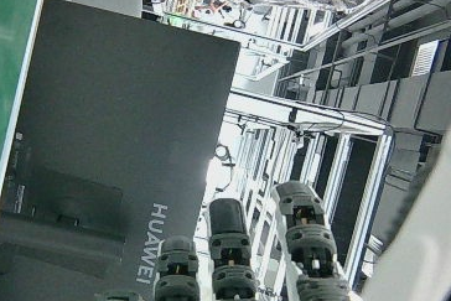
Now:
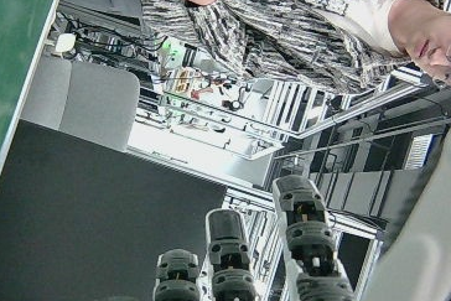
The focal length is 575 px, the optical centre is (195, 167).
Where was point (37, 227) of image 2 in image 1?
[66, 95]
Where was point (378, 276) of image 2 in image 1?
on the gripper
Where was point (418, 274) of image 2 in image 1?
on the gripper
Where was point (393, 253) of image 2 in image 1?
on the gripper
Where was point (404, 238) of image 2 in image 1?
on the gripper
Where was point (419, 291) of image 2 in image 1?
on the gripper
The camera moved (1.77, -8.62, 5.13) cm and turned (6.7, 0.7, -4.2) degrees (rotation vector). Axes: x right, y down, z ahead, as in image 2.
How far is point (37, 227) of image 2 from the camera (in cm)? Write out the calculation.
Same point in image 1: (66, 95)
Lens distortion: small
Corrected for the turn = (66, 95) rotated by (-6.7, -0.7, 4.2) degrees = (63, 153)
Parallax in y = 153 - 227 = -74 px
Pixels from centre = 153 - 167 = -14 px
Depth = (focal length × move down - pixels from centre × move ahead) / parallax = (575 × (-8.62) - (-14) × 5.13) / (-74) = (-4956.5 - (-71.82)) / (-74) = -4884.68 / (-74) = 66.0 cm
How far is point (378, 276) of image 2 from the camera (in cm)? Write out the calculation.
Same point in image 1: it moves with the camera, so can't triangulate
Depth by eye ≈ 7.9 cm
